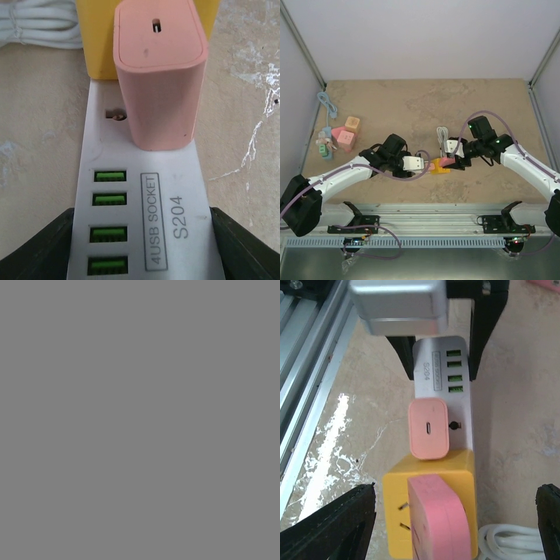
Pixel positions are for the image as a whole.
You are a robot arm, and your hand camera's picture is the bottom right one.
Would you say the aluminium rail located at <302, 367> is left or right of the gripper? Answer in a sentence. To bring the tool in line with the aluminium rail located at <302, 367>, nudge it left.
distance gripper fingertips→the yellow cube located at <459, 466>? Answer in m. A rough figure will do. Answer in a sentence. The straight-line distance between the gripper tips and the yellow cube located at <459, 466> is 0.05 m.
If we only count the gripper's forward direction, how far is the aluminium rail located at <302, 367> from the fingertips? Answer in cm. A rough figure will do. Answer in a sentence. In the gripper's forward direction, the gap from the tips to the aluminium rail located at <302, 367> measures 20 cm.
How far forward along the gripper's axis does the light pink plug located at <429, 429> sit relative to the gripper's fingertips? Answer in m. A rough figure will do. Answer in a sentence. Depth-wise, along the approach, the light pink plug located at <429, 429> lies in front of the fingers by 0.07 m.
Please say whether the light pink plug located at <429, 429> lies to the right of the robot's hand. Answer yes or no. No.
